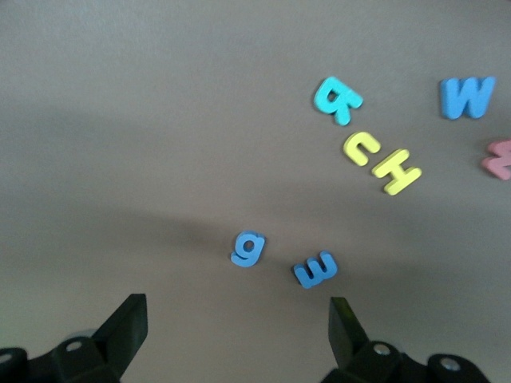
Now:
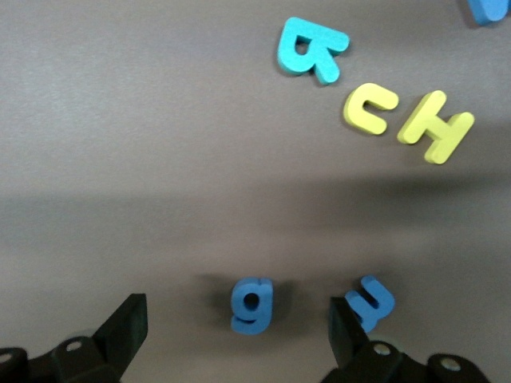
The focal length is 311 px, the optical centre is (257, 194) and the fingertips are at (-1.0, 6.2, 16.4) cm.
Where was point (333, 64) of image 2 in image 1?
[347, 114]
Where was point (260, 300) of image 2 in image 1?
[254, 246]
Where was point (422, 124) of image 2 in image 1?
[389, 167]
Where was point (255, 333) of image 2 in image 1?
[245, 266]
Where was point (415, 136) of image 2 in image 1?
[382, 174]
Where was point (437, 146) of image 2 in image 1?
[394, 184]
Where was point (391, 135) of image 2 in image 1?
[368, 168]
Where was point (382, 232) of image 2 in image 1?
[343, 227]
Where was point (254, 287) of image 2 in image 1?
[253, 237]
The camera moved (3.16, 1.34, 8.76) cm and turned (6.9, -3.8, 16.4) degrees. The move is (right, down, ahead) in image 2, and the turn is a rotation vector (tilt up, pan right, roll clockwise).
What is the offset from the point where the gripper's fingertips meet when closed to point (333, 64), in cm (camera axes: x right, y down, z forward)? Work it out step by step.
Same point in image 1: (347, 114)
Lens distortion: small
Corrected for the turn = (347, 114) rotated by (-6.9, 3.8, -16.4) degrees = (346, 127)
Parallax in y = 127 − 64 = 63 px
Pixels from centre = 127 − 194 = -67 px
Depth = (focal length × move down − pixels from centre × move ahead) / parallax = (311 × 1.34 − (-67) × 8.76) / 63 = (416.74 − (-586.92)) / 63 = 1003.66 / 63 = 15.9 cm
Right of the camera = (x − centre x) × depth / focal length = (333 − 257) × 15.9 / 311 = 3.9 cm
Down from the camera = (y − centre y) × depth / focal length = (64 − 194) × 15.9 / 311 = -6.6 cm
Offset = (right, down, depth) − fingertips = (3.9, -6.6, 15.9) − (-1.0, 6.2, 16.4) = (4.9, -12.8, -0.5) cm
Between the fingers? no
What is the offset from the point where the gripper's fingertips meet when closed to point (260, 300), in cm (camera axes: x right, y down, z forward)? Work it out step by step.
Same point in image 1: (254, 246)
Lens distortion: small
Corrected for the turn = (254, 246) rotated by (-6.9, 3.8, -16.4) degrees = (295, 281)
Parallax in x = 295 − 260 = 35 px
Pixels from centre = 295 − 257 = 38 px
Depth = (focal length × move right − pixels from centre × move ahead) / parallax = (311 × 3.16 − 38 × 8.76) / 35 = (982.76 − 332.88) / 35 = 649.88 / 35 = 18.6 cm
Right of the camera = (x − centre x) × depth / focal length = (260 − 257) × 18.6 / 311 = 0.2 cm
Down from the camera = (y − centre y) × depth / focal length = (300 − 194) × 18.6 / 311 = 6.3 cm
Offset = (right, down, depth) − fingertips = (0.2, 6.3, 18.6) − (-1.0, 6.2, 16.4) = (1.2, 0.1, 2.2) cm
Between the fingers? no
